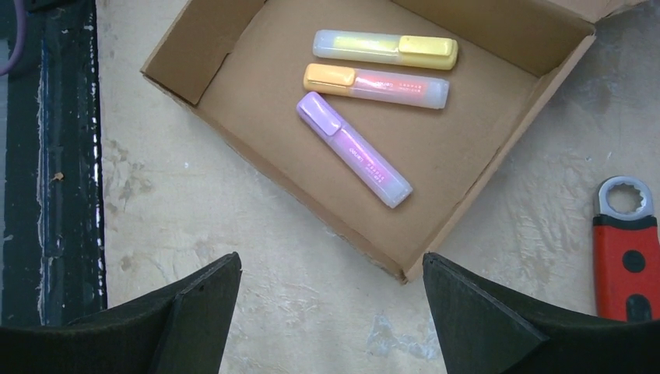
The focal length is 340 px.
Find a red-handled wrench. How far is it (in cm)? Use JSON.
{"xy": [626, 245], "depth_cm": 21.4}
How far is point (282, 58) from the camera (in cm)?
30.7
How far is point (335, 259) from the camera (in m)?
0.269
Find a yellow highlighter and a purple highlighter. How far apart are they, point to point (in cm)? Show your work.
Yellow highlighter: at (427, 52), depth: about 25.7 cm
Purple highlighter: at (374, 171), depth: about 25.5 cm
Difference across the image: about 10.0 cm
Depth difference = 25.7 - 25.5 = 0.2 cm
Distance = sqrt(difference across the image^2 + depth difference^2) = sqrt(10.0^2 + 0.2^2) = 10.0 cm
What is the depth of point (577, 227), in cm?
23.4
